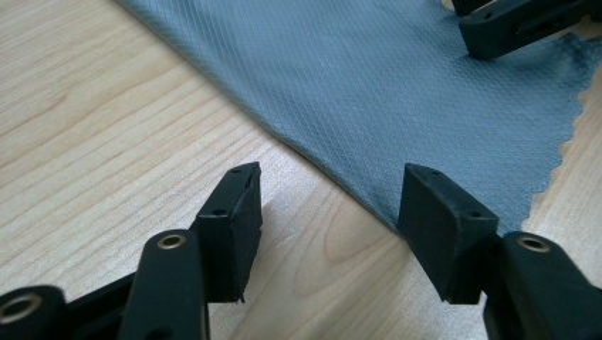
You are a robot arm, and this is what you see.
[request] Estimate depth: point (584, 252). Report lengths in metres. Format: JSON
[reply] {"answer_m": 0.105}
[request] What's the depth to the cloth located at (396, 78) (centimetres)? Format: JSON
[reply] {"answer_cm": 14.1}
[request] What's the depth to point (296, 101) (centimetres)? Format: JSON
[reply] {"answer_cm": 13.4}
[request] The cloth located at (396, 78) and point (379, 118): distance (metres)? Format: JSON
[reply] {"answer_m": 0.025}
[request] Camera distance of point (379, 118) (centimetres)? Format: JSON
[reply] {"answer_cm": 13.1}
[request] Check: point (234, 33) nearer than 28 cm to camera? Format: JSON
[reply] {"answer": true}
